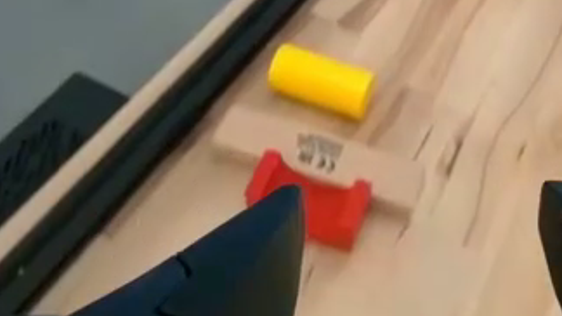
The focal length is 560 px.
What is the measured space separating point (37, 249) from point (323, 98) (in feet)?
0.560

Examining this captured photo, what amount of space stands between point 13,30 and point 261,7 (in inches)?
54.71

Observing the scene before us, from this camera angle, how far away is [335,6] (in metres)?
0.405

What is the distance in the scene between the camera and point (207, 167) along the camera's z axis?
33.8 centimetres

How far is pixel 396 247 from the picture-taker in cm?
30.6

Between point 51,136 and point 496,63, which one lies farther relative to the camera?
point 51,136

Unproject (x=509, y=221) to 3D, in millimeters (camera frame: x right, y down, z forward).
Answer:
(131, 37, 310)

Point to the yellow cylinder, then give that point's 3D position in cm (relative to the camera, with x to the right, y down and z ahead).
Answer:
[320, 82], at (2.4, -4.6, 33.9)

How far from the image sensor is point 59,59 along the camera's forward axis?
59.46 inches

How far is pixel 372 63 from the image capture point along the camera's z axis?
375 millimetres

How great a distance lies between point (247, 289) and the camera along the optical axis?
7.6cm

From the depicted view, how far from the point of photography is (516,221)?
309 mm

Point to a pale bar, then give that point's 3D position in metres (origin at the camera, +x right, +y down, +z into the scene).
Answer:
(314, 155), at (0.020, -0.002, 0.322)

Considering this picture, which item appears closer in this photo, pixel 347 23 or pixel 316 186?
pixel 316 186

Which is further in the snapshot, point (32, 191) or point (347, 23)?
point (32, 191)

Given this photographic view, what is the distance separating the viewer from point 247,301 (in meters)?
0.076

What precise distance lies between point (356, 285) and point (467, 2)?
235 mm

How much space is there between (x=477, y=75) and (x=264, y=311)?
323mm

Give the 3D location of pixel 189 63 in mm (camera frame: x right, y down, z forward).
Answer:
(-55, -60, 362)
